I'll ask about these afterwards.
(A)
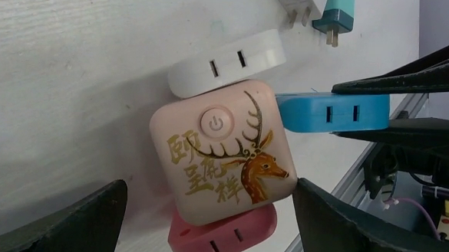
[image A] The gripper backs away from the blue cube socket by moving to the left.
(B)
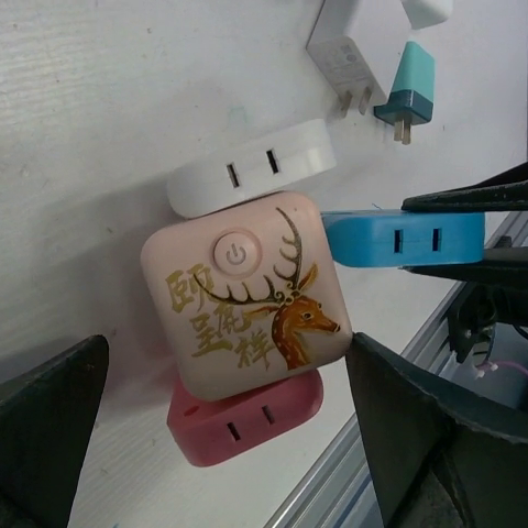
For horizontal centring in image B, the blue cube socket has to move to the left.
